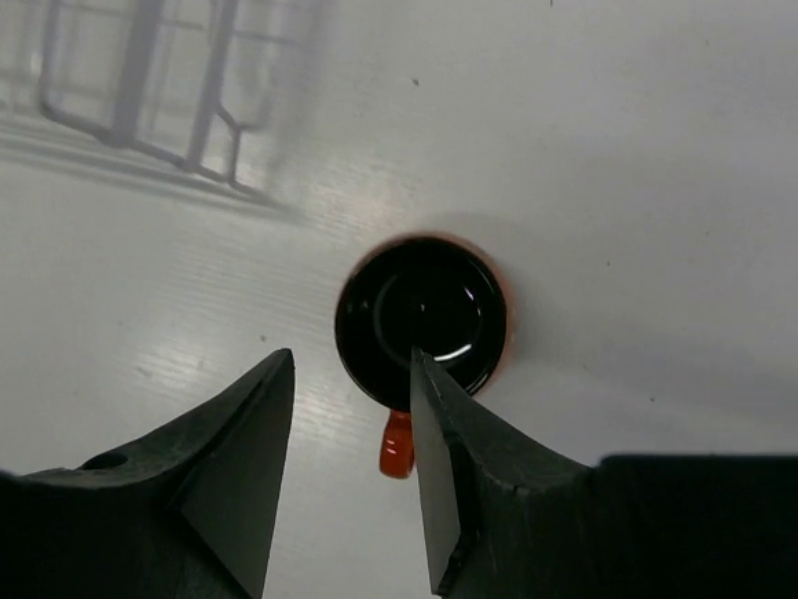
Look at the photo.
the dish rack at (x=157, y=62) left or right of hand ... left
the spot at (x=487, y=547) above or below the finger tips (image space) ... below
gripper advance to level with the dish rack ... 22.1 centimetres
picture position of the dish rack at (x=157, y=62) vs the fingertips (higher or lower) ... higher
